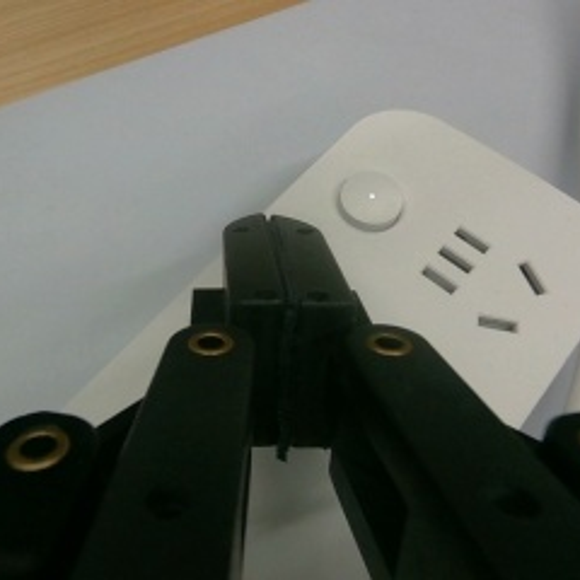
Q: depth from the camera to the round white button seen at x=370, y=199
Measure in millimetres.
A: Estimated at 121 mm.
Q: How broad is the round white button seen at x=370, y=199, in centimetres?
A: 1.4 cm, roughly.
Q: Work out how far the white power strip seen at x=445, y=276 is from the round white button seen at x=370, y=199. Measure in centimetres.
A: About 2.4 cm, straight-line.
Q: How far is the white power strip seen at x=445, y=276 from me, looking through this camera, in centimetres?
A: It's about 11.4 cm away.
